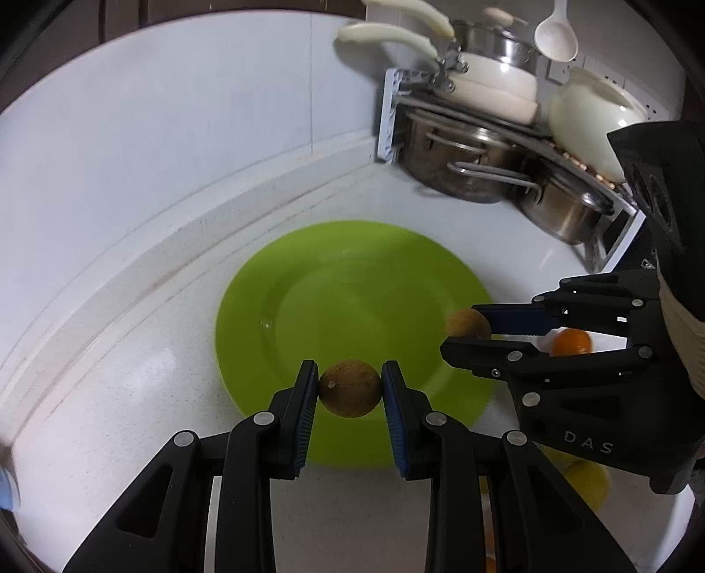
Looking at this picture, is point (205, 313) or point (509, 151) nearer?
point (205, 313)

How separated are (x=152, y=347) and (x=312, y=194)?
0.880 ft

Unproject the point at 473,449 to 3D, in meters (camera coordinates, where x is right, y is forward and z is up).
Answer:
(0.033, 0.058, -0.040)

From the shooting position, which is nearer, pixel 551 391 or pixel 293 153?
pixel 551 391

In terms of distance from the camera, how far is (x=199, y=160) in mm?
212

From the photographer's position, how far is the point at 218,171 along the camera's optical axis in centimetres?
23.7

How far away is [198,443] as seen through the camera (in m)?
0.06

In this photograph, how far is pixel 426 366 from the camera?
0.615ft

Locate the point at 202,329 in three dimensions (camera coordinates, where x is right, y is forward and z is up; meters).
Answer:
(-0.125, 0.205, -0.025)

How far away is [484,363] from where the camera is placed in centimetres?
11.3

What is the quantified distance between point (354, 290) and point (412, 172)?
0.26 meters

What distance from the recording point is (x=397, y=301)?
22.6cm

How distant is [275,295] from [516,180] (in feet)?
1.08

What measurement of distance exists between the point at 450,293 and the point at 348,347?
0.331 feet

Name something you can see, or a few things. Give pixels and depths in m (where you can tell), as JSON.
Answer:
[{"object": "yellow fruit", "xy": [588, 482]}, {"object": "cream pot", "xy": [594, 115]}, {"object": "small round brown fruit", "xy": [350, 388], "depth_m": 0.103}, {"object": "green plate", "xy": [282, 334], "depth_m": 0.200}, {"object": "white plastic spoon", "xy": [556, 35]}, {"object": "orange fruit", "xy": [570, 341], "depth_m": 0.173}]

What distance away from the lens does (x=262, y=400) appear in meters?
0.15

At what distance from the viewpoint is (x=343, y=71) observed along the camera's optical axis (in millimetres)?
265

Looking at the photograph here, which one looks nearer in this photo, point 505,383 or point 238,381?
point 238,381
